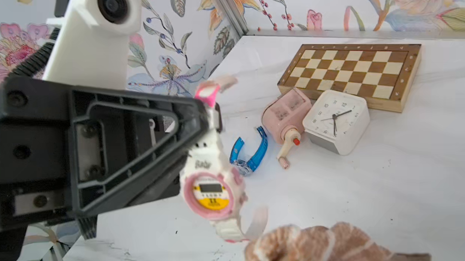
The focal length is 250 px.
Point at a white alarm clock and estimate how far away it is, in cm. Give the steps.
Pixel: (336, 120)
Opposite edges: (323, 147), (349, 94)
Span in pixels = √((349 − 323)² + (147 − 94)²) = 59 px
Real span ≈ 9.4 cm
Depth = focal length × real span / span in pixels = 250 × 9.4 / 59 = 39.8 cm
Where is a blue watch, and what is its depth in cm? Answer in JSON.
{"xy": [247, 167], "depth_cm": 44.5}
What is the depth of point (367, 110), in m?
0.402
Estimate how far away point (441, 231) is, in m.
0.293
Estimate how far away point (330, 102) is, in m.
0.428
